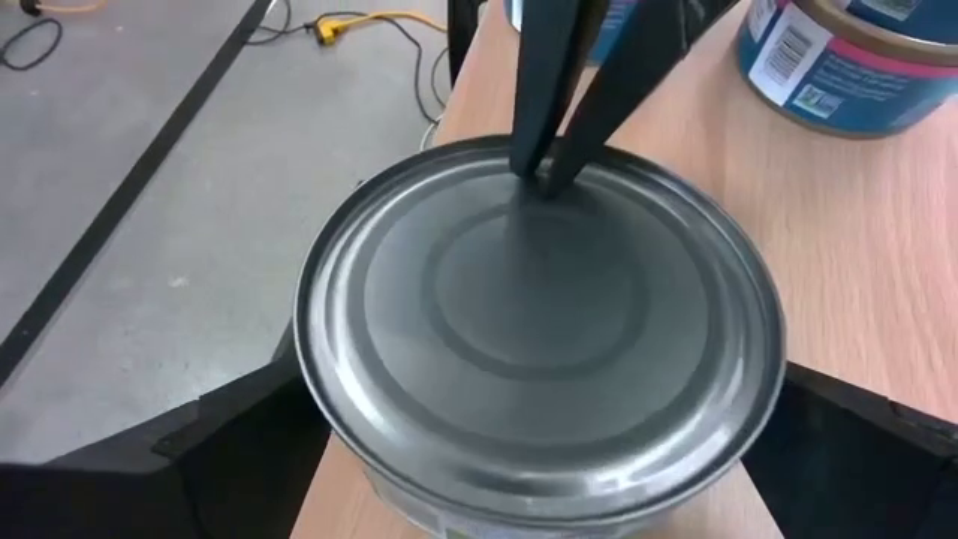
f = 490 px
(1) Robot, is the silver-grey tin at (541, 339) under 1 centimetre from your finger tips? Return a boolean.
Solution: False
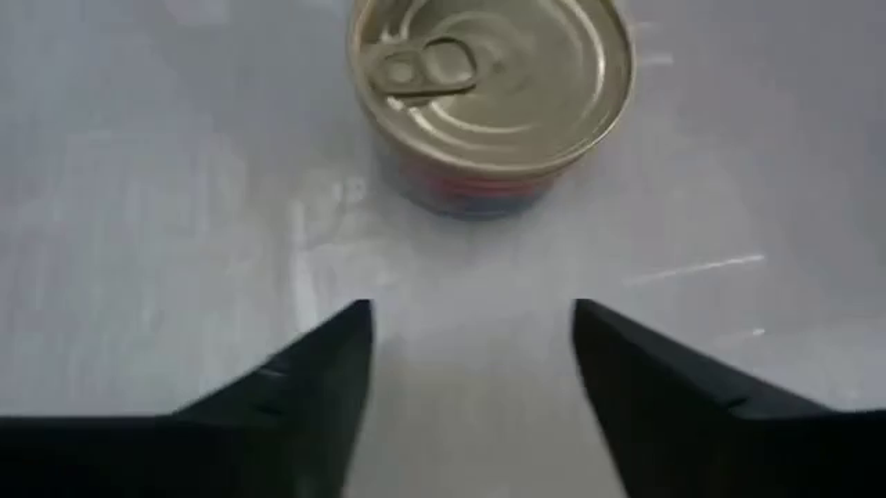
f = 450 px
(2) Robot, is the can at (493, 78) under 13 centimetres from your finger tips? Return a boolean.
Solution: True
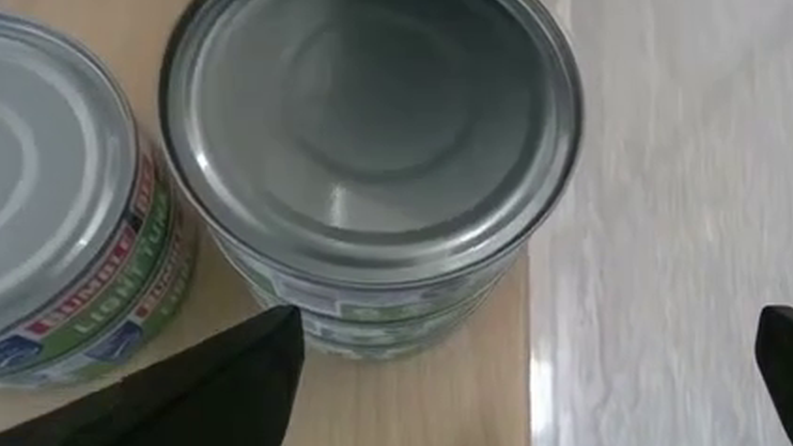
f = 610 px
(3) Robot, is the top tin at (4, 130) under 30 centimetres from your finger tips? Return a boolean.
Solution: True
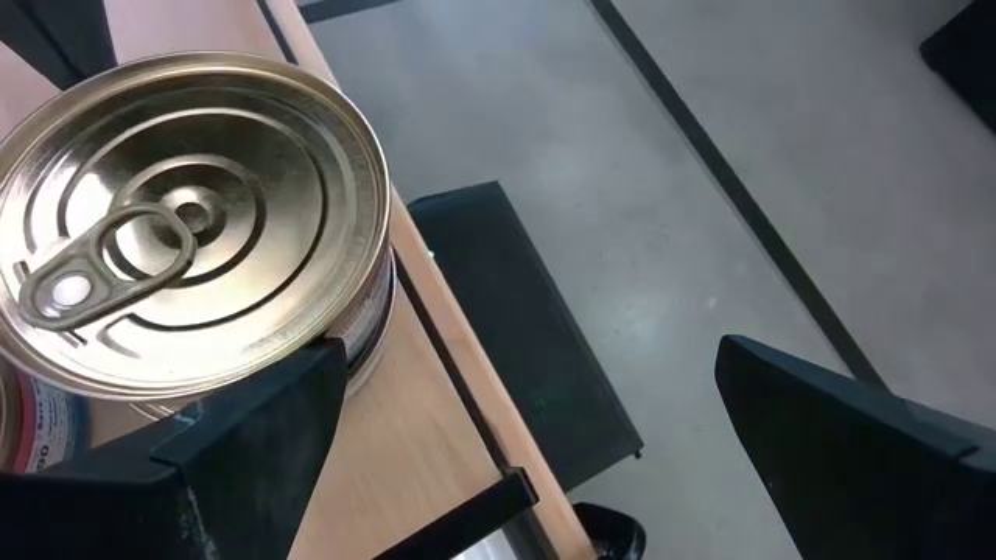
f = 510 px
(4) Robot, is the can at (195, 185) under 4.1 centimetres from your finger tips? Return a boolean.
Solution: False
